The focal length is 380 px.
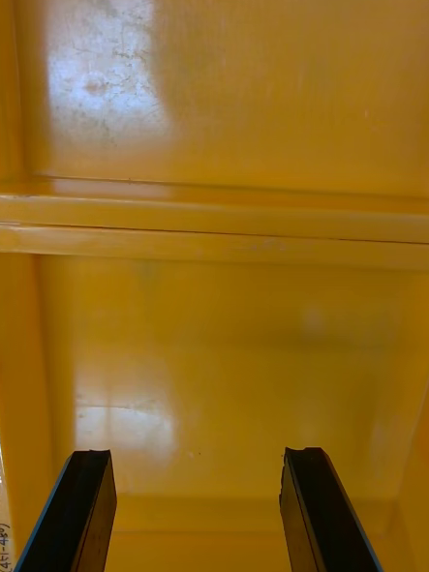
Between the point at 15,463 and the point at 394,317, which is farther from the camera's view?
the point at 394,317

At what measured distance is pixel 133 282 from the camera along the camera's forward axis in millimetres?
266

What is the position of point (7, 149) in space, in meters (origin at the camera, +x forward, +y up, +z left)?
(0.224, 0.083, 0.126)

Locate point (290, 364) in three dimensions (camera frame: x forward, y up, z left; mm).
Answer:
(293, -60, -57)

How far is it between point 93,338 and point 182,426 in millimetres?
101

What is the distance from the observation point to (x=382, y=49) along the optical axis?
0.755ft

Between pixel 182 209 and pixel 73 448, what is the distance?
0.231 metres

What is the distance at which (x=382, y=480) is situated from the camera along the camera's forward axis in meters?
0.334

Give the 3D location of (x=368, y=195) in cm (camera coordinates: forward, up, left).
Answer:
(25.6, 6.0, -10.3)

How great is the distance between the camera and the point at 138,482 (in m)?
0.321

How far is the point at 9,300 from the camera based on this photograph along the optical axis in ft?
0.756

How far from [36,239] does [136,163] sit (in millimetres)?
84

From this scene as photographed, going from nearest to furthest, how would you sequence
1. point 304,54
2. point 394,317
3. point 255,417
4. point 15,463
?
1. point 304,54
2. point 15,463
3. point 394,317
4. point 255,417

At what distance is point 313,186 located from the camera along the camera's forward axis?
0.252 m

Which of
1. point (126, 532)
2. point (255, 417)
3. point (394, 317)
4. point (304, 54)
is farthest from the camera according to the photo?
point (126, 532)

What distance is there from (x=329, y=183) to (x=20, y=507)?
307 mm

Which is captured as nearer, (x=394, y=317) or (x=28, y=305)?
(x=28, y=305)

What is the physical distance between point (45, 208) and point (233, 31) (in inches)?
5.99

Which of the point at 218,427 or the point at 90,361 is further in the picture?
the point at 218,427

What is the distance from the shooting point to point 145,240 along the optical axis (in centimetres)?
19.6

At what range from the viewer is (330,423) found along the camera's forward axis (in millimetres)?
312

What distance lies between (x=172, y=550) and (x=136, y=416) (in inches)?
5.08

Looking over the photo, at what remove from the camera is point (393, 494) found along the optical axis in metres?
0.339
